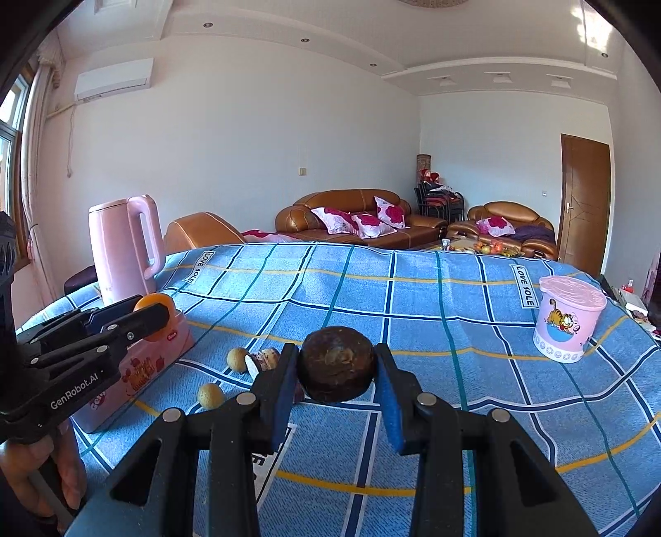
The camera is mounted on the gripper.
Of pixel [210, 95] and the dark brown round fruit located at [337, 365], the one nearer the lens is the dark brown round fruit located at [337, 365].
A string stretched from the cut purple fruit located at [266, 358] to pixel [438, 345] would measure 0.19 meters.
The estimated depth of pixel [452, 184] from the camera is 3.75 meters.
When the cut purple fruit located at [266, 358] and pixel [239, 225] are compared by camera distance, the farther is pixel [239, 225].
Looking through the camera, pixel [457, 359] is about 0.24 meters away.
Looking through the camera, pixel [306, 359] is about 0.11 meters away.
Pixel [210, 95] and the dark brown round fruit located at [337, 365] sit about 2.80 meters from each other.
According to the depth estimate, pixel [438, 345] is 0.27 meters from the camera.
